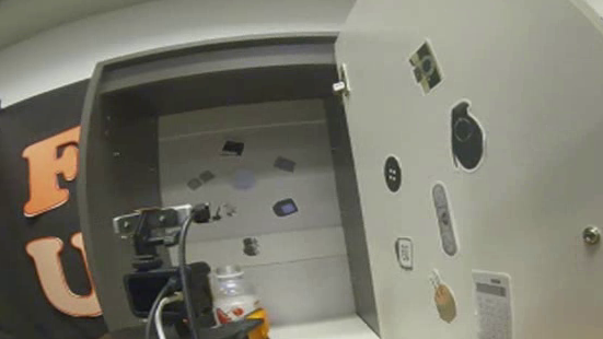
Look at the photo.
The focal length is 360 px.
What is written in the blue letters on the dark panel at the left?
The letters are orange, not blue; they read F and U.
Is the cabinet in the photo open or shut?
Open
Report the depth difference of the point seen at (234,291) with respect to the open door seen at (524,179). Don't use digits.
thirty-seven centimetres
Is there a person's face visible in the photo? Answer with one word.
No
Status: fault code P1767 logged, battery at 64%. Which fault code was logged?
P1767
